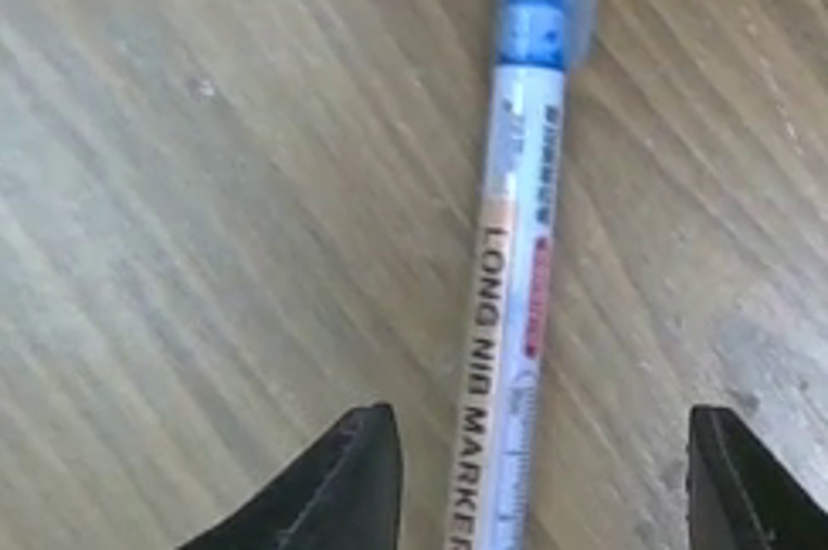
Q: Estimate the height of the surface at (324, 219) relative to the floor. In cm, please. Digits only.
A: 0.0
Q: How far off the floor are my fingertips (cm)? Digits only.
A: 6.8
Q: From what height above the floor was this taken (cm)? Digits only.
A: 21.7
